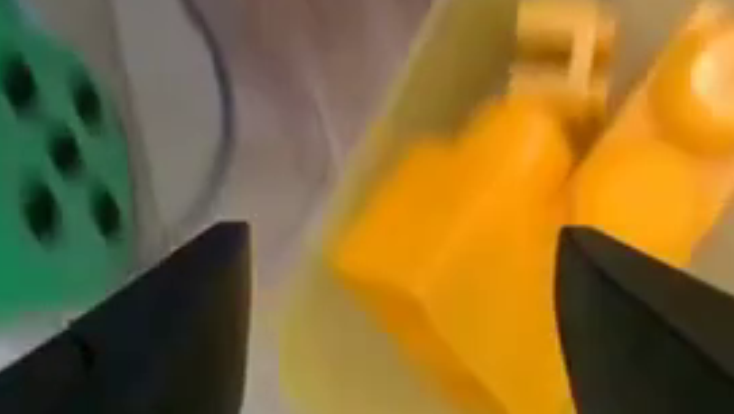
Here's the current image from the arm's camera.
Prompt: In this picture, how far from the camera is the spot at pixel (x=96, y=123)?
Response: around 257 millimetres

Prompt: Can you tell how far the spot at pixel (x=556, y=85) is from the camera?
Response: around 214 millimetres

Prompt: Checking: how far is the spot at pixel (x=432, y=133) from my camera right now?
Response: around 220 millimetres

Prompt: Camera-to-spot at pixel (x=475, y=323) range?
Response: around 195 millimetres

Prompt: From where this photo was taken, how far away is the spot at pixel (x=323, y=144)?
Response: around 263 millimetres

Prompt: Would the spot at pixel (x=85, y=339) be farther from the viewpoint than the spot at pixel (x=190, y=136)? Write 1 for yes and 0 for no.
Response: 0

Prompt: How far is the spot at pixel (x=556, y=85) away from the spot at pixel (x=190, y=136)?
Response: around 117 millimetres

